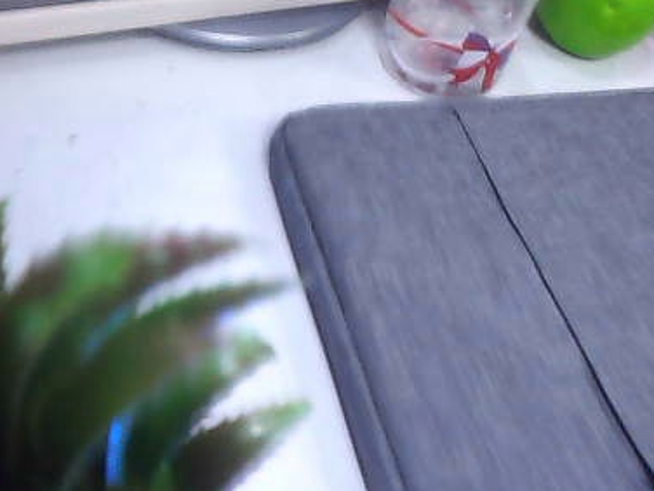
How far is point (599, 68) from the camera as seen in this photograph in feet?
1.644

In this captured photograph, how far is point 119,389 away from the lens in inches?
12.00

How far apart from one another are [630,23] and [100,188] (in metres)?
0.321

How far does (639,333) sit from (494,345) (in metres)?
0.071

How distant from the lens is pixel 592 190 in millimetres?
396

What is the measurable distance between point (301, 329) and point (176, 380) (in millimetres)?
58

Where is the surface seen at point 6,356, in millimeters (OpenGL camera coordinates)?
(-123, -43, -306)

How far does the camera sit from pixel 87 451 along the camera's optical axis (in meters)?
0.287

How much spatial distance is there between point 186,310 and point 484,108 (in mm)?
194

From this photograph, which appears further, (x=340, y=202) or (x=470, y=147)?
(x=470, y=147)

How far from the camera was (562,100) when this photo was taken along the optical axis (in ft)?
1.435

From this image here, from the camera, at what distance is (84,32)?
1.347ft

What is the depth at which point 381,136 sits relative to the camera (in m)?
0.390

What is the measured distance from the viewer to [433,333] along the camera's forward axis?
12.63 inches

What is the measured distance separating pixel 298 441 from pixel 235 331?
5.5cm

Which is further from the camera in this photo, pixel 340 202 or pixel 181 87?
pixel 181 87

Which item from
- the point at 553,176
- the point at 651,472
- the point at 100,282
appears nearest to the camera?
the point at 651,472

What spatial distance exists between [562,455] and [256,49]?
0.899 ft

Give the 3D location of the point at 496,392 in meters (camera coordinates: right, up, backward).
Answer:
(0.067, -0.058, -0.308)

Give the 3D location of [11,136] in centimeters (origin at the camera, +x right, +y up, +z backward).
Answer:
(-14.7, 5.0, -37.7)

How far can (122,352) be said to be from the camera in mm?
315

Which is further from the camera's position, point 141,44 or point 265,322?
point 141,44

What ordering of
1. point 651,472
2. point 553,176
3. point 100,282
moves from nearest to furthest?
point 651,472
point 100,282
point 553,176
